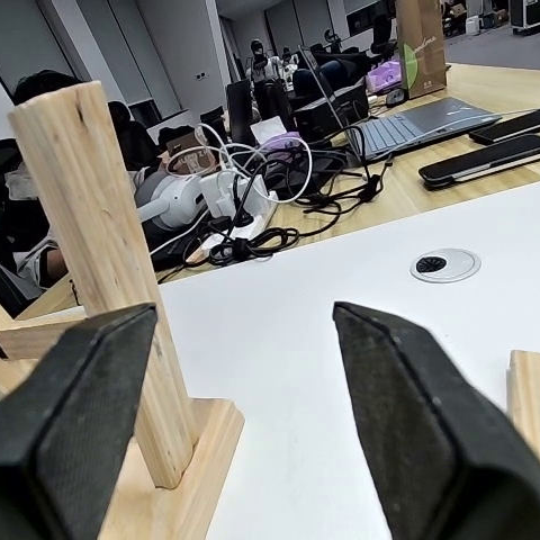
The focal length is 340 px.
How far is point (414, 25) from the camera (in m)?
1.009
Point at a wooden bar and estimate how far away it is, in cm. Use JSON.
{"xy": [63, 129], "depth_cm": 12.1}
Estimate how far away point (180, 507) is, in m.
0.199
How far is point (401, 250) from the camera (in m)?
0.382
